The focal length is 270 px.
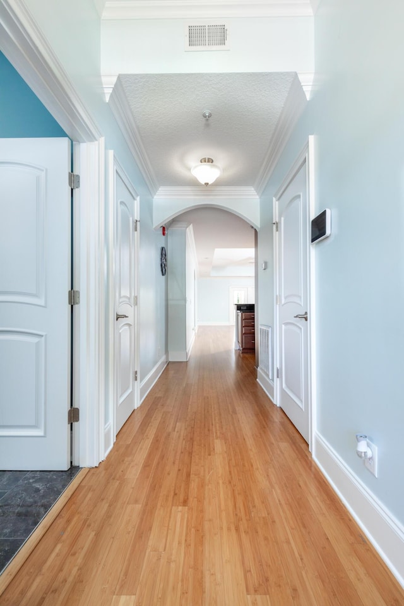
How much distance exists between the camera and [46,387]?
5.00 feet

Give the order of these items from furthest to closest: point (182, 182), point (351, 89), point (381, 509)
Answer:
point (182, 182)
point (351, 89)
point (381, 509)

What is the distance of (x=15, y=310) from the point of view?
1.52 meters

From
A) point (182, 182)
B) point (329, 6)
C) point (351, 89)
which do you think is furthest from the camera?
point (182, 182)

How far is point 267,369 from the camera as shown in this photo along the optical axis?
9.75 ft

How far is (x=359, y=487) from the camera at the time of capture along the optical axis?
115 centimetres

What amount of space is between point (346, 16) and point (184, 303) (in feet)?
12.2

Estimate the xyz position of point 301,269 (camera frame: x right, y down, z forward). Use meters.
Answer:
(0.72, -0.24, 1.91)

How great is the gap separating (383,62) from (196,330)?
28.9 ft

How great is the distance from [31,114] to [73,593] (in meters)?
2.31

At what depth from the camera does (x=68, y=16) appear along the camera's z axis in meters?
1.28

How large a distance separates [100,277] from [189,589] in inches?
56.4

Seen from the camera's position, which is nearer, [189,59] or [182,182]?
[189,59]

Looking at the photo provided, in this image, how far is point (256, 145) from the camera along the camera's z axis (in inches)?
94.4

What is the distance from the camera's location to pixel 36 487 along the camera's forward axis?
1392 millimetres

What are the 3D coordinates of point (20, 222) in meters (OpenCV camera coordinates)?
(-1.04, -0.46, 1.53)

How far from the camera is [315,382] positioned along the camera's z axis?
1.65 m

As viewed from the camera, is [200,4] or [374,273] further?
[200,4]

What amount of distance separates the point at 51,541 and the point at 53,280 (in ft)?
3.95

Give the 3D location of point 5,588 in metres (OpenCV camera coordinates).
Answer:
(-0.66, 0.95, 0.89)

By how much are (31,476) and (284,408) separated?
188 centimetres

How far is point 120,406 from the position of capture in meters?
2.01

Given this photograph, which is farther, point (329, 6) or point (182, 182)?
point (182, 182)
